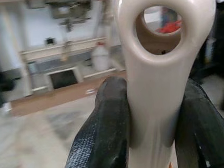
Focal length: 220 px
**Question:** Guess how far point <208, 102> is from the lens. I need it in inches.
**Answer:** Approx. 3.0 inches

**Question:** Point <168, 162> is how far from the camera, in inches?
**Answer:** Approx. 3.8 inches

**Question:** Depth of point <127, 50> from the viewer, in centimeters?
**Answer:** Approx. 6.4 centimeters

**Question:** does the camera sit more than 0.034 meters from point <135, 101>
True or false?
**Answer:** True

